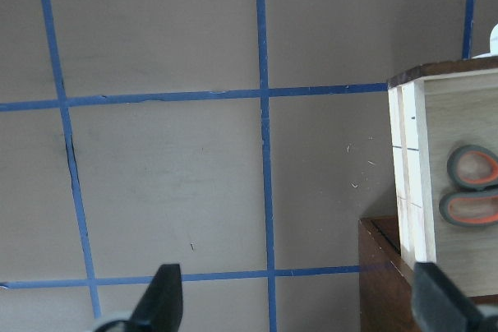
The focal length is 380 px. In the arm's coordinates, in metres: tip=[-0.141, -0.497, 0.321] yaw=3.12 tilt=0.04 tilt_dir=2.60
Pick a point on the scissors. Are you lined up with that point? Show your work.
Scissors: at (475, 169)
Where the gripper would land: (274, 145)
Error right in the picture ≈ 0.184 m
Error up in the picture ≈ -0.007 m
Picture right, in the arm's axes = (cos(yaw), sin(yaw)) = (cos(3.12), sin(3.12)) = (-1.000, 0.022)
Picture up, in the arm's axes = (-sin(yaw), cos(yaw)) = (-0.022, -1.000)
Move = error right * picture right + error up * picture up = 0.184 * (-1.000, 0.022) + (-0.007) * (-0.022, -1.000) = (-0.184, 0.011) m
Goal = tip + move = (-0.141, -0.497) + (-0.184, 0.011) = (-0.325, -0.486) m
Distance to move = sqrt((-0.184)^2 + 0.011^2) = 0.184 m
Lined up (within 0.02 m)? 0.184 >= 0.02, so no
